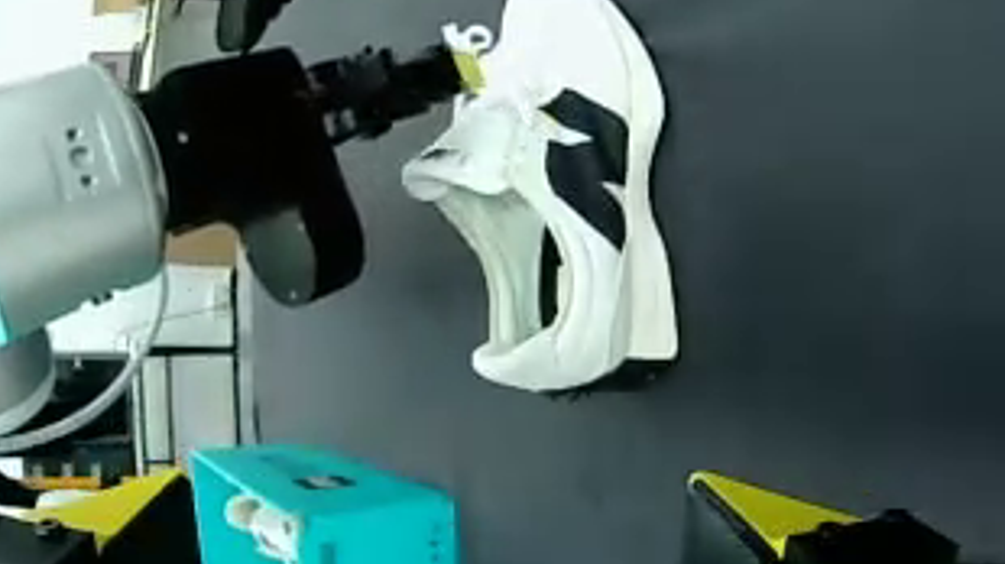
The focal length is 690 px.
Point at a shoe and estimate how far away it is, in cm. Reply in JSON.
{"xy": [536, 170], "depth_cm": 39.3}
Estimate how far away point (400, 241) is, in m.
0.699
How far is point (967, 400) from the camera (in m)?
0.246
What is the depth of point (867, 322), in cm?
29.9
